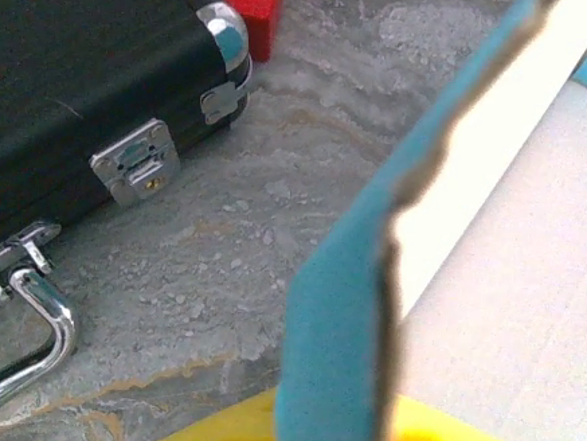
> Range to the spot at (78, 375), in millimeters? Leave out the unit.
191
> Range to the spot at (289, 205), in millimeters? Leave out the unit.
215
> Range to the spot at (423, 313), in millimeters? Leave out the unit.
198
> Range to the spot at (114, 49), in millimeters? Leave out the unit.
157
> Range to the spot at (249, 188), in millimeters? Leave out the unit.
216
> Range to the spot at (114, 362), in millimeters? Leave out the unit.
193
